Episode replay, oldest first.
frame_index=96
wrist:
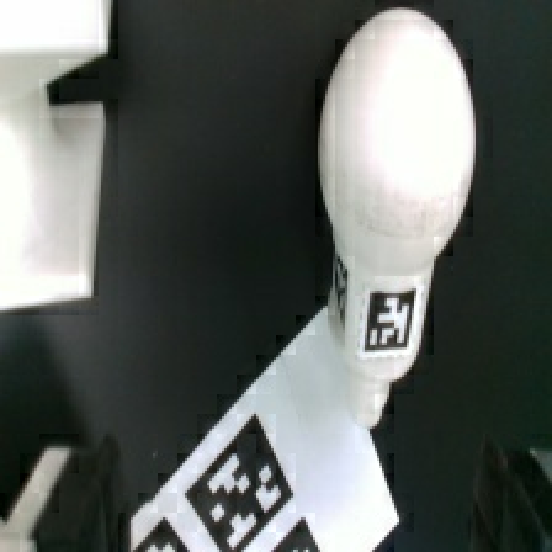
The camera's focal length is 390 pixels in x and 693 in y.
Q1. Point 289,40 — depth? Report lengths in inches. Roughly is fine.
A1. The camera is 7 in from point 289,40.

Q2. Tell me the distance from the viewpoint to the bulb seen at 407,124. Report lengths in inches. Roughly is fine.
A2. 5 in.

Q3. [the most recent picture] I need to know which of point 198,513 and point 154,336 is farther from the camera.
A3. Point 198,513 is further.

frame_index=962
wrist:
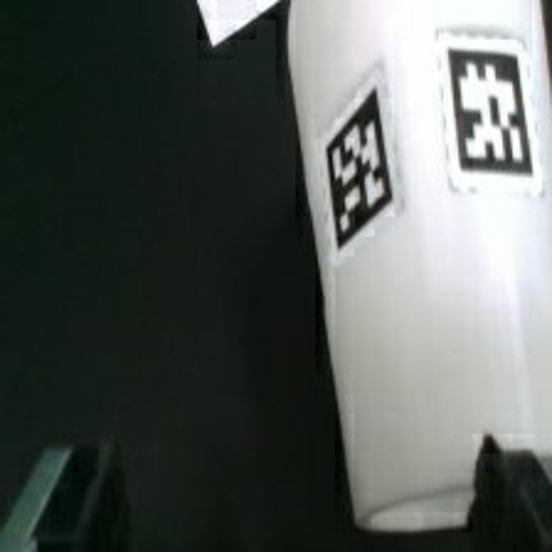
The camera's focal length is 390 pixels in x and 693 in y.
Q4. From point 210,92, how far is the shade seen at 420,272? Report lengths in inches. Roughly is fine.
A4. Looks like 6 in.

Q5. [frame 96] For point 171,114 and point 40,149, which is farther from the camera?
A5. point 171,114

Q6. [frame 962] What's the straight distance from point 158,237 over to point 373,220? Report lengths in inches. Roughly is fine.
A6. I'd say 5 in.

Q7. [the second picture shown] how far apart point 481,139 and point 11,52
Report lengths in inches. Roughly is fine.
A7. Estimated: 11 in.

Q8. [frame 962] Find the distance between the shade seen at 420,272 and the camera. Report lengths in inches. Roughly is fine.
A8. It's roughly 4 in from the lens.

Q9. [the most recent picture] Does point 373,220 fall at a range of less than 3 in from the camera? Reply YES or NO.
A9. NO

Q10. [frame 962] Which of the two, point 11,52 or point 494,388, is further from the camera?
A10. Point 11,52 is the more distant one.

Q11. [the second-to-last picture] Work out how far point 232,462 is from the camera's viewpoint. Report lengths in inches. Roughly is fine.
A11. That's 9 in.

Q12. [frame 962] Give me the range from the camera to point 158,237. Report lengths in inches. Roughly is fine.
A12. Around 8 in.

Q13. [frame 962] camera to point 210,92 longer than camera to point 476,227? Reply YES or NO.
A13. YES

